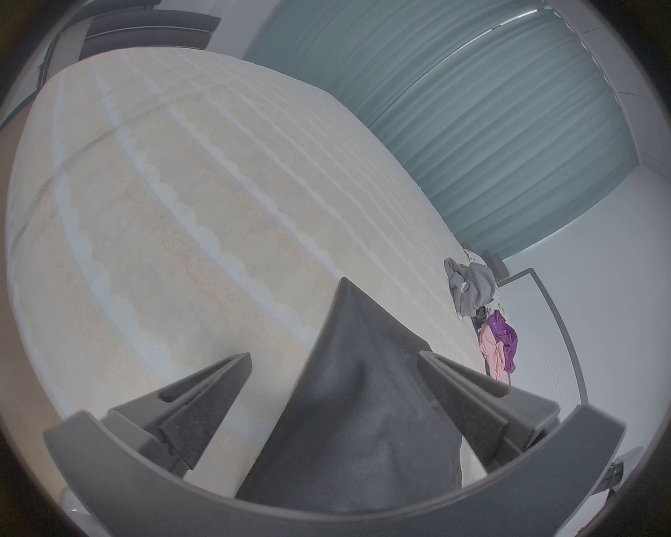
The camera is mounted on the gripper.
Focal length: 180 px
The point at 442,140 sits 107.4 cm from the camera.
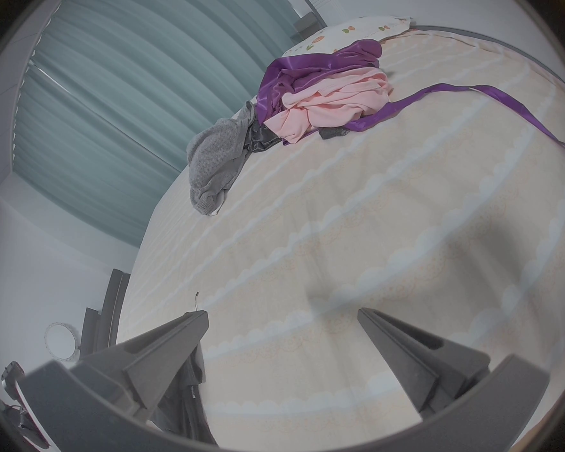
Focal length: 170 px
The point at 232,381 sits 14.2 cm from the camera.
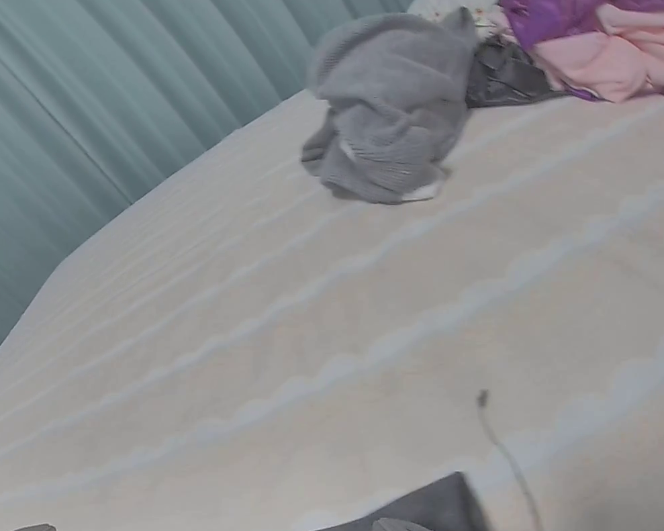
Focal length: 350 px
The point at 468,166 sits 28.8 cm from the camera.
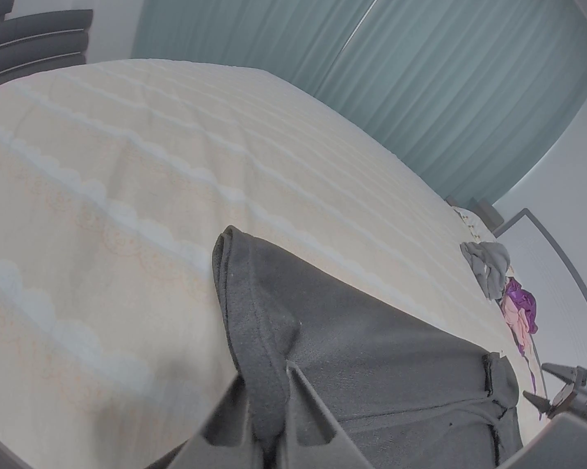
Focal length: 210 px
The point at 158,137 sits 18.0 cm from the camera.
